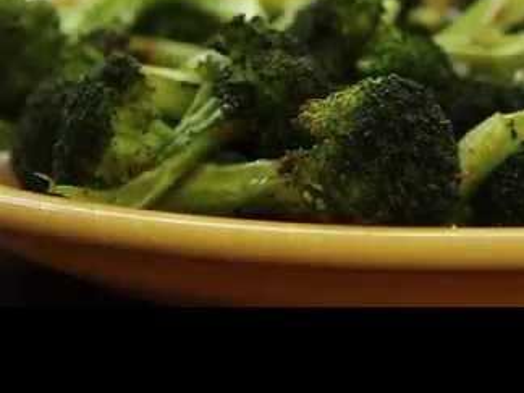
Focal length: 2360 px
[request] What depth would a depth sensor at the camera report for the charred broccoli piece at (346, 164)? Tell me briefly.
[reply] Roughly 52.5 cm.
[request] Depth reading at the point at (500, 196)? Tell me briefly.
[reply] Looks like 53.6 cm.
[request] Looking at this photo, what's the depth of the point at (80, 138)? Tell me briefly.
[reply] 55.4 cm from the camera.
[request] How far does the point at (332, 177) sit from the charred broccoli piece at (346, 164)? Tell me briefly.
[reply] Roughly 0.4 cm.
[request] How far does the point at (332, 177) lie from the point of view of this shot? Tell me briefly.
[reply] Approximately 52.4 cm.
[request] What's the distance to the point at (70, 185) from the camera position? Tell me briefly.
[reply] Approximately 55.2 cm.
